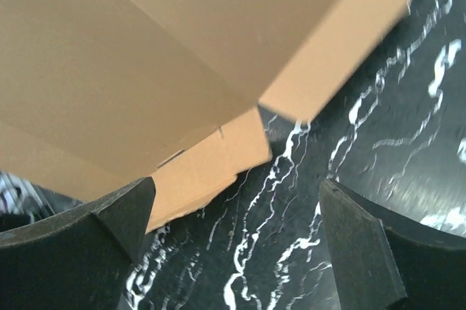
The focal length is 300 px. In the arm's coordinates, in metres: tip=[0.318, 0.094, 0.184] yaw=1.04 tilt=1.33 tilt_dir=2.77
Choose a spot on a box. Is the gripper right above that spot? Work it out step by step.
Box: pixel (119, 73)
Going straight down, the gripper lands at: (334, 225)
Gap right in the picture ≈ -0.136 m
Gap up in the picture ≈ 0.130 m
Picture right, in the arm's axes = (cos(yaw), sin(yaw)) = (cos(1.04), sin(1.04)) = (0.506, 0.862)
Picture up, in the arm's axes = (-sin(yaw), cos(yaw)) = (-0.862, 0.506)
Move = gap right × picture right + gap up × picture up = -0.136 × (0.506, 0.862) + 0.130 × (-0.862, 0.506) = (-0.181, -0.051) m
Goal = tip + move = (0.318, 0.094) + (-0.181, -0.051) = (0.137, 0.043) m
Length of the move = √((-0.181)² + (-0.051)²) = 0.188 m
Lined up (within 0.02 m)? 0.188 ≥ 0.02, so no
